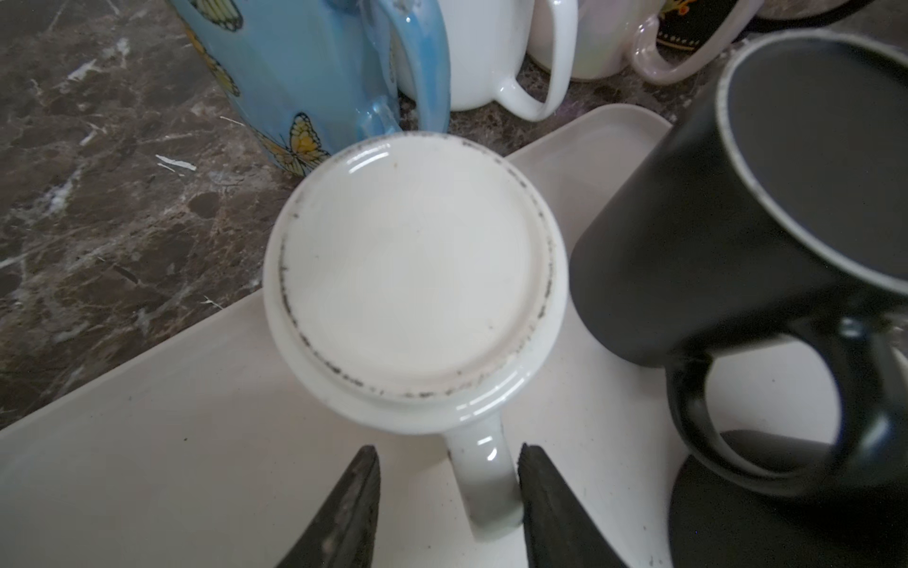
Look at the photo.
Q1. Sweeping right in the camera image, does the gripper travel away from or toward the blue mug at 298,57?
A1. away from

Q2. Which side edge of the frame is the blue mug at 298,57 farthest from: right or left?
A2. right

